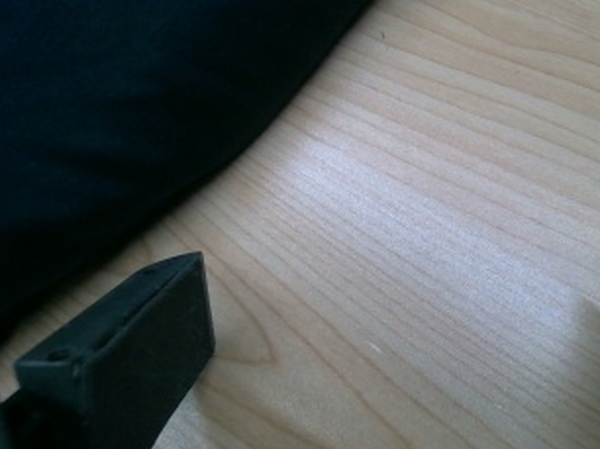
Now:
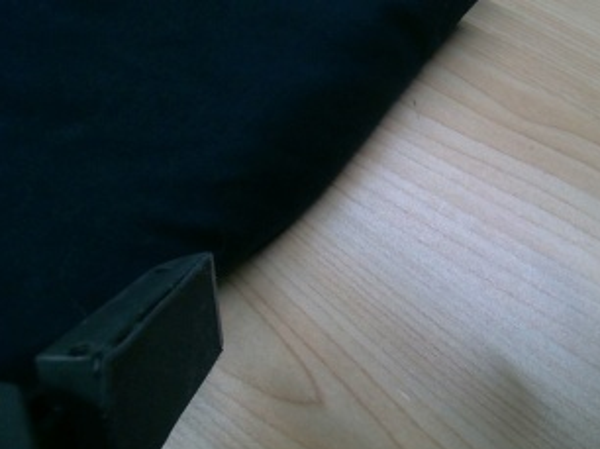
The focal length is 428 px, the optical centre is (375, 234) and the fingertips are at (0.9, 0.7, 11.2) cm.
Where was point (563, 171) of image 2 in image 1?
[556, 94]
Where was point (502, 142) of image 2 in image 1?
[484, 68]
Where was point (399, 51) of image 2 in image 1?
out of view
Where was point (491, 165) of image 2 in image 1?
[472, 93]
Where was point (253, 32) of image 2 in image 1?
out of view
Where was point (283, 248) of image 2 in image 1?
[227, 187]
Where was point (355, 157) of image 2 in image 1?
[310, 90]
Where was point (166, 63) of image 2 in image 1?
out of view
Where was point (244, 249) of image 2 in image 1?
[171, 184]
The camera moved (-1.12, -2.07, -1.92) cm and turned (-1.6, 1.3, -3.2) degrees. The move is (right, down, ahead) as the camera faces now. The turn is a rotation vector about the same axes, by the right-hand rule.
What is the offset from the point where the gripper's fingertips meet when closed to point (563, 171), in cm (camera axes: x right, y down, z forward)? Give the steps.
In image 1: (556, 94)
Lens distortion: small
Corrected for the turn = (556, 94) rotated by (1.6, -1.3, 3.2) degrees = (554, 92)
Disparity in y = 92 − 171 = -79 px
Pixels from centre = 92 − 234 = -142 px
Depth = (focal length × move down − pixels from centre × move ahead) ÷ disparity = (428 × (-2.07) − (-142) × (-1.92)) ÷ (-79) = (-885.96 − 272.64) ÷ (-79) = -1158.6 ÷ (-79) = 14.7 cm
Right of the camera = (x − centre x) × depth ÷ focal length = (563 − 375) × 14.7 ÷ 428 = 6.5 cm
Down from the camera = (y − centre y) × depth ÷ focal length = (171 − 234) × 14.7 ÷ 428 = -2.2 cm
From the fingertips = (right, down, depth) − fingertips = (6.5, -2.2, 14.7) − (0.9, 0.7, 11.2) = (5.6, -2.9, 3.5) cm
Between the fingers? no
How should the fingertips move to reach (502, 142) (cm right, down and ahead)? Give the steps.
In image 1: (484, 68)
Lens distortion: small
Corrected for the turn = (484, 68) rotated by (1.6, -1.3, 3.2) degrees = (484, 61)
Disparity in y = 61 − 142 = -81 px
Pixels from centre = 61 − 234 = -173 px
Depth = (focal length × move down − pixels from centre × move ahead) ÷ disparity = (428 × (-2.07) − (-173) × (-1.92)) ÷ (-81) = (-885.96 − 332.16) ÷ (-81) = -1218.12 ÷ (-81) = 15.0 cm
Right of the camera = (x − centre x) × depth ÷ focal length = (502 − 375) × 15.0 ÷ 428 = 4.5 cm
Down from the camera = (y − centre y) × depth ÷ focal length = (142 − 234) × 15.0 ÷ 428 = -3.2 cm
From the fingertips = (right, down, depth) − fingertips = (4.5, -3.2, 15.0) − (0.9, 0.7, 11.2) = (3.6, -3.9, 3.8) cm
Between the fingers? no
